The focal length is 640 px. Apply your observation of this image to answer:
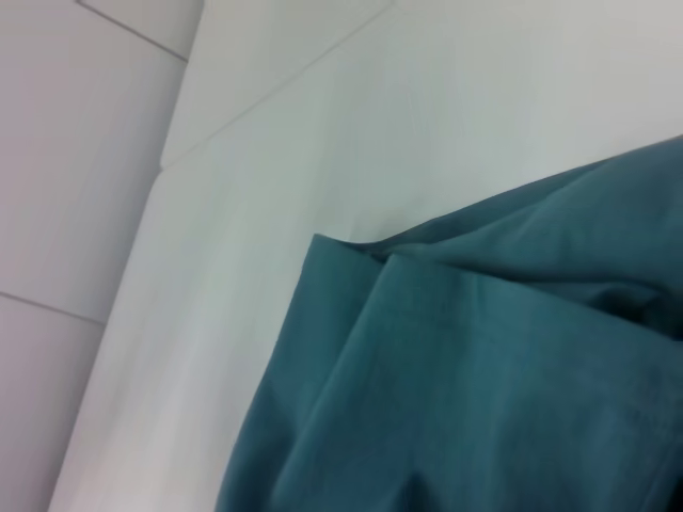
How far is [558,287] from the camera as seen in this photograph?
0.24 m

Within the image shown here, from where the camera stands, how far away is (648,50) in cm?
27.0

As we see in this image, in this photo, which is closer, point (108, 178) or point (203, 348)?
point (203, 348)

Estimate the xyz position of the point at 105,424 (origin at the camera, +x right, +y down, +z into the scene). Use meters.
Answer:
(-0.264, 0.180, 0.710)

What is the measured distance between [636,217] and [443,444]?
0.384 ft

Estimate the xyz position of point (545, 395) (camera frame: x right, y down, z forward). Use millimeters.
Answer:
(71, 48, 232)

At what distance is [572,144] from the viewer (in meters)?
0.29

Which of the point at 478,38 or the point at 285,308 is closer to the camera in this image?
the point at 478,38

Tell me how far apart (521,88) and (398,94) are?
112mm

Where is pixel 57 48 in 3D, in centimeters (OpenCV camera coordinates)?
(-38.5, -28.0, 86.7)

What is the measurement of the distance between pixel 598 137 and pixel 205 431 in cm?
35.8

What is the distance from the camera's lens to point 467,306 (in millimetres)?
276

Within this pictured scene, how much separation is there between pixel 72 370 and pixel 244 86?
46.2 centimetres

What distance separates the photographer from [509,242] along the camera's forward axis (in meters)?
0.27

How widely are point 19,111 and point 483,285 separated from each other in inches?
30.42

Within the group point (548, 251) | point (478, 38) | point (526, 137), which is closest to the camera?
point (548, 251)

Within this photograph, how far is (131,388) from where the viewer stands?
673 millimetres

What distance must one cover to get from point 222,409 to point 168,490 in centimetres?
9.4

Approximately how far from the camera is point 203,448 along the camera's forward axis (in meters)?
0.49

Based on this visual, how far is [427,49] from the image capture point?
1.352 feet

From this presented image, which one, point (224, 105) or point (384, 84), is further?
point (224, 105)

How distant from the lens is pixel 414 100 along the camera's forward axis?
40.4 centimetres

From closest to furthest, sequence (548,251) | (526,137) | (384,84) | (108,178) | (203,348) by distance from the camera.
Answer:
(548,251), (526,137), (384,84), (203,348), (108,178)
